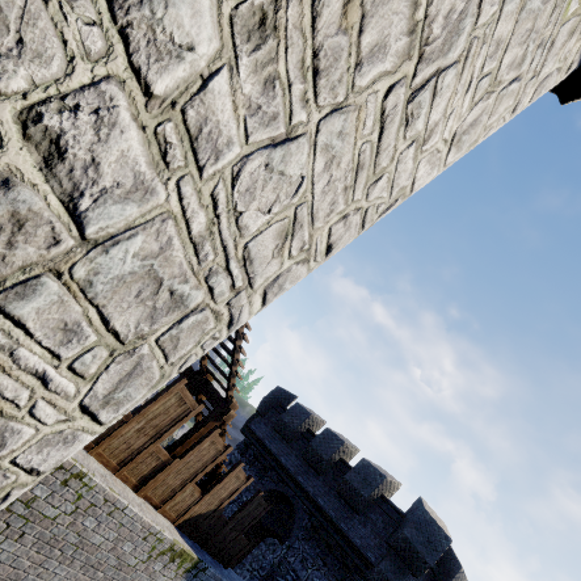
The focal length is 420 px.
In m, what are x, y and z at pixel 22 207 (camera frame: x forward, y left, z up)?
(2.04, 1.38, 0.43)

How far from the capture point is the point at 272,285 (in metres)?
4.35

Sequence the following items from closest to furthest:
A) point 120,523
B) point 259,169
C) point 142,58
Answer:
point 142,58 < point 259,169 < point 120,523

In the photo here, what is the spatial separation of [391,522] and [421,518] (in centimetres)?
129

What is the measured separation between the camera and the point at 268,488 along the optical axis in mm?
20334

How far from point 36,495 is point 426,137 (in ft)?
25.4

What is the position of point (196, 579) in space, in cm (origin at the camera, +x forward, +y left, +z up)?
(1117, 252, -749)

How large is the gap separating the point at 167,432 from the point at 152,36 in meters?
8.33

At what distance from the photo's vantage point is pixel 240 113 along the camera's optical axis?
265cm

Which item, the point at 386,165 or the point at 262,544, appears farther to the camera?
the point at 262,544

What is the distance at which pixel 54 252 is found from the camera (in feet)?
7.65

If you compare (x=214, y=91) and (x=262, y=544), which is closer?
(x=214, y=91)

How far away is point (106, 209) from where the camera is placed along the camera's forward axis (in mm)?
2393

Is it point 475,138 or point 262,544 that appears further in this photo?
point 262,544

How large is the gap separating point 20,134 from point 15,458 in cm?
267

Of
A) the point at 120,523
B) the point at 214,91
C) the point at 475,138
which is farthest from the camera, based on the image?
the point at 120,523

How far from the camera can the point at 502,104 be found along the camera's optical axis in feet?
18.2

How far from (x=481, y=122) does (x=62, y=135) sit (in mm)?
5170

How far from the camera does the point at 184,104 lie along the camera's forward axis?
2316mm

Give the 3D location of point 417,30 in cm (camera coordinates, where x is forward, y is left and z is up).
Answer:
(338, -101, 211)

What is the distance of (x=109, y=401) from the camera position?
3.65 metres

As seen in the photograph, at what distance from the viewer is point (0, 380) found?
8.69 ft

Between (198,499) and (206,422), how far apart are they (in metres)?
1.91
